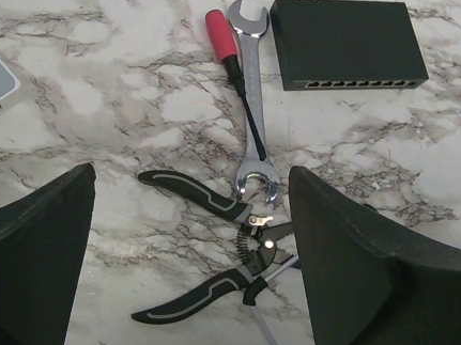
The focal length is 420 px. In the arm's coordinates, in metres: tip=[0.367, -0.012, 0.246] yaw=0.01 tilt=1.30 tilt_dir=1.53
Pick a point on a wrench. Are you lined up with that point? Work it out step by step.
Wrench: at (250, 31)
Going straight down, the gripper lands at: (151, 253)
Gap right in the picture ≈ 0.092 m
Gap up in the picture ≈ 0.229 m
Picture right, in the arm's axes = (cos(yaw), sin(yaw)) = (cos(0.01), sin(0.01)) = (1.000, 0.010)
Picture up, in the arm's axes = (-sin(yaw), cos(yaw)) = (-0.010, 1.000)
Move = gap right × picture right + gap up × picture up = 0.092 × (1.000, 0.010) + 0.229 × (-0.010, 1.000) = (0.090, 0.230) m
Target = tip + move = (0.367, -0.012) + (0.090, 0.230) = (0.457, 0.218) m
Distance to move = √(0.090² + 0.230²) = 0.247 m
Lined up (within 0.02 m)? 0.247 ≥ 0.02, so no
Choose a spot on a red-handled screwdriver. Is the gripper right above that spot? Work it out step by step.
Red-handled screwdriver: at (219, 29)
Going straight down, the gripper lands at: (151, 253)
Gap right in the picture ≈ 0.056 m
Gap up in the picture ≈ 0.220 m
Picture right, in the arm's axes = (cos(yaw), sin(yaw)) = (cos(0.01), sin(0.01)) = (1.000, 0.010)
Picture up, in the arm's axes = (-sin(yaw), cos(yaw)) = (-0.010, 1.000)
Move = gap right × picture right + gap up × picture up = 0.056 × (1.000, 0.010) + 0.220 × (-0.010, 1.000) = (0.054, 0.221) m
Target = tip + move = (0.367, -0.012) + (0.054, 0.221) = (0.421, 0.209) m
Distance to move = √(0.054² + 0.221²) = 0.228 m
Lined up (within 0.02 m)? 0.228 ≥ 0.02, so no
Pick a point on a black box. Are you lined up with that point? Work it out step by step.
Black box: at (333, 43)
Going straight down, the gripper lands at: (151, 253)
Gap right in the picture ≈ 0.176 m
Gap up in the picture ≈ 0.213 m
Picture right, in the arm's axes = (cos(yaw), sin(yaw)) = (cos(0.01), sin(0.01)) = (1.000, 0.010)
Picture up, in the arm's axes = (-sin(yaw), cos(yaw)) = (-0.010, 1.000)
Move = gap right × picture right + gap up × picture up = 0.176 × (1.000, 0.010) + 0.213 × (-0.010, 1.000) = (0.174, 0.215) m
Target = tip + move = (0.367, -0.012) + (0.174, 0.215) = (0.541, 0.203) m
Distance to move = √(0.174² + 0.215²) = 0.277 m
Lined up (within 0.02 m)? 0.277 ≥ 0.02, so no
